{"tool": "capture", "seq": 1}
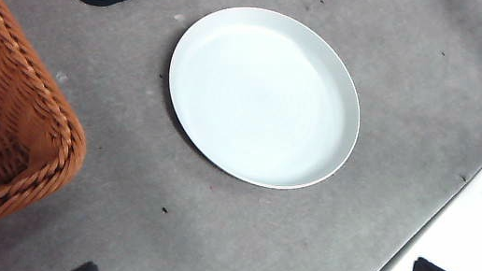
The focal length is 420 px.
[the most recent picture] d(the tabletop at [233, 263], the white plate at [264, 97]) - 16.1 cm
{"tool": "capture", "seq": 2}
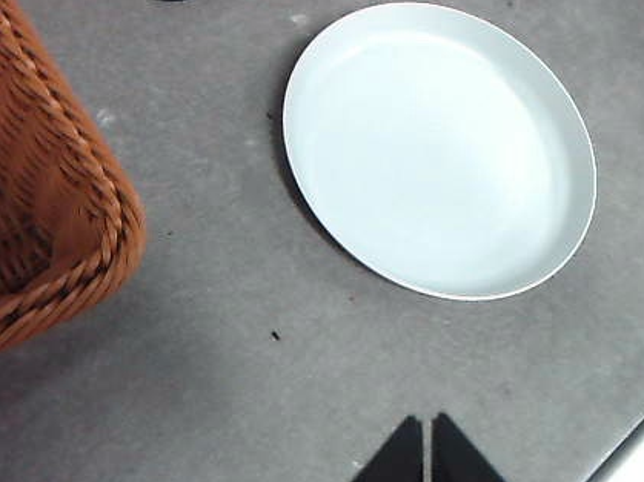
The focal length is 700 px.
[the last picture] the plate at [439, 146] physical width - 18.8 cm
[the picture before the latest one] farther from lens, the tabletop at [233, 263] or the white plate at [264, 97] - The white plate
